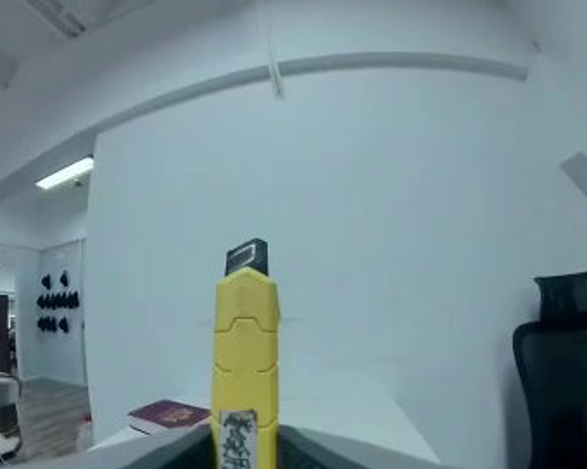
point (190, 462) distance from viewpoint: 64 mm
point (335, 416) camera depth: 669 mm
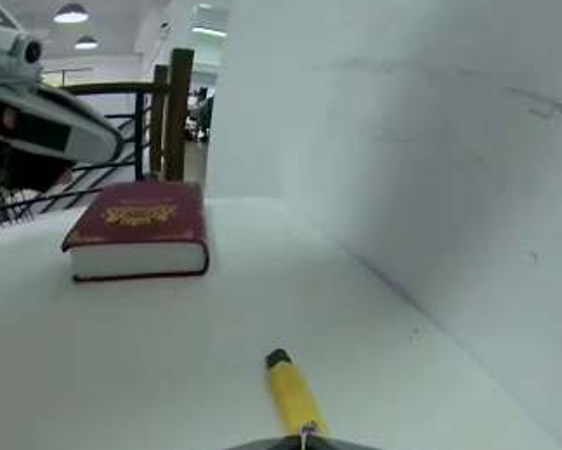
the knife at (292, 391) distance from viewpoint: 169 mm
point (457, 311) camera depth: 276 mm
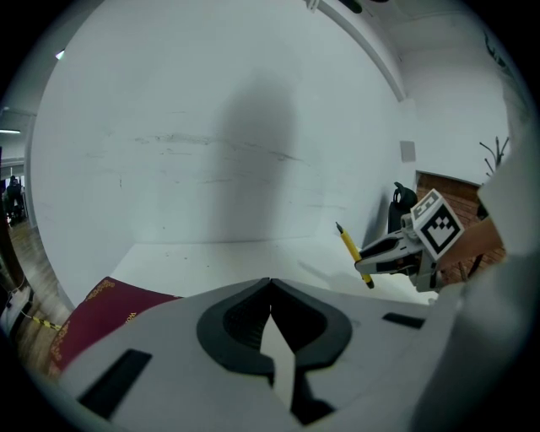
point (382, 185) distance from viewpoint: 771 mm
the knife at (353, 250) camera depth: 217 mm
